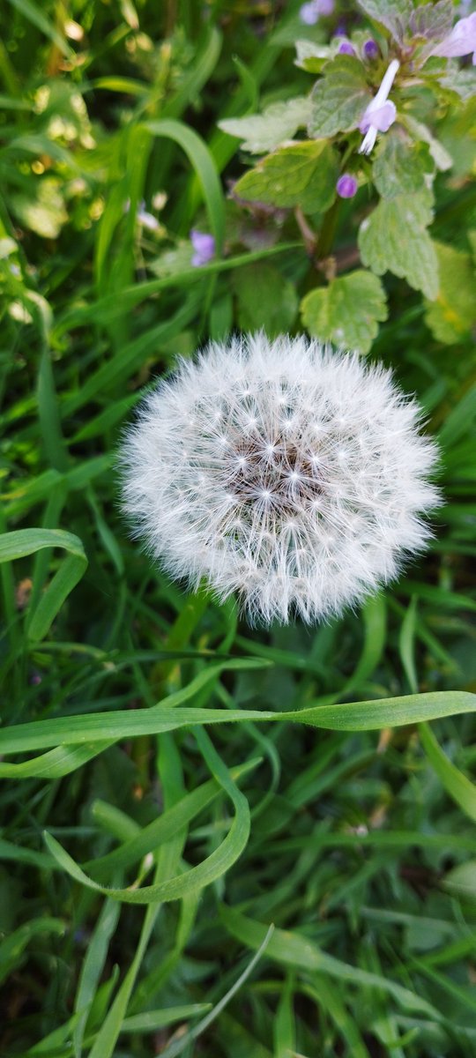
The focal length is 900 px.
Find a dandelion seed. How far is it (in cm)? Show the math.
Pixel: (289, 493)
Edges: (123, 446), (433, 506)
Apparent size = √((433 − 123)² + (506 − 446)²) = 316 px
Real size ≈ 5.1 cm
Distance from the camera = focal length × real size ÷ apparent size = 900 × 5.1 ÷ 316 = 14.5 cm
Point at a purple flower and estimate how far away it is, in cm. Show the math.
Pixel: (379, 111)
Edges: (364, 153), (397, 59)
Apparent size = √((397 − 364)² + (153 − 59)²) = 100 px
Real size ≈ 1.5 cm
Distance from the camera = focal length × real size ÷ apparent size = 900 × 1.5 ÷ 100 = 13.5 cm
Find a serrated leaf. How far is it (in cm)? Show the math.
Pixel: (293, 178)
Edges: (234, 189), (338, 168)
Apparent size = √((338 − 234)² + (189 − 168)²) = 106 px
Real size ≈ 1.8 cm
Distance from the camera = focal length × real size ÷ apparent size = 900 × 1.8 ÷ 106 = 15.3 cm
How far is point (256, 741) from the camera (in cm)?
20.0
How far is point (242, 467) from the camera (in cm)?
14.5
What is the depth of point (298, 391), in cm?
14.9
